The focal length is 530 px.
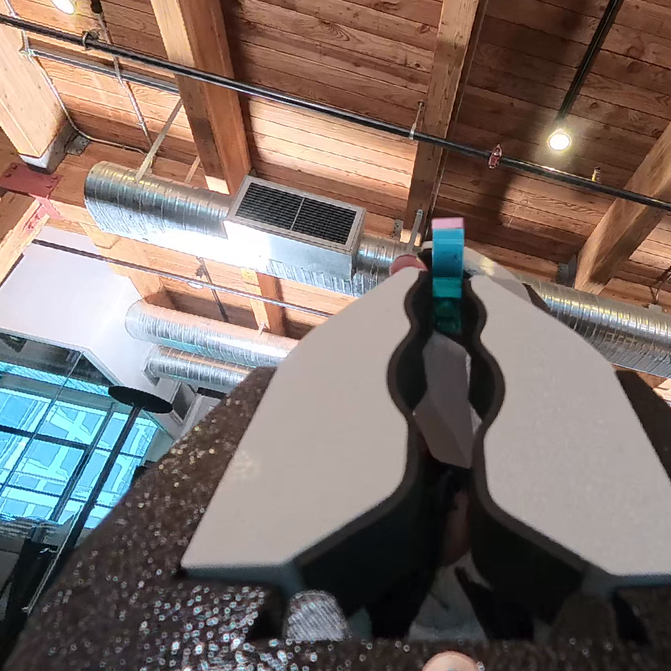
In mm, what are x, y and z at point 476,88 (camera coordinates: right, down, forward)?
(760, -1312, 2680)

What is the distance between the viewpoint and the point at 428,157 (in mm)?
2725

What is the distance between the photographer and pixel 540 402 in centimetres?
8.3

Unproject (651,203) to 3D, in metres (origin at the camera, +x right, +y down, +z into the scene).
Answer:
(1.490, -0.624, 2.227)

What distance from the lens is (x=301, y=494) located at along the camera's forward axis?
0.247 ft

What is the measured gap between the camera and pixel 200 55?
2.72 metres

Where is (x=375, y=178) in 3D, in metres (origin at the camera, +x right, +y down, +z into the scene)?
(0.298, -1.056, 3.557)

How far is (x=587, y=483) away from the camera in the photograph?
0.07 metres

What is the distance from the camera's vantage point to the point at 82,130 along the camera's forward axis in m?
4.08

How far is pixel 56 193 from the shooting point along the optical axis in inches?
154.29

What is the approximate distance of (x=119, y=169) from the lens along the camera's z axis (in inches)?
127.00

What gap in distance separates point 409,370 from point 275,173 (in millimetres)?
3914

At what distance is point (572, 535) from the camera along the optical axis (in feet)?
0.21
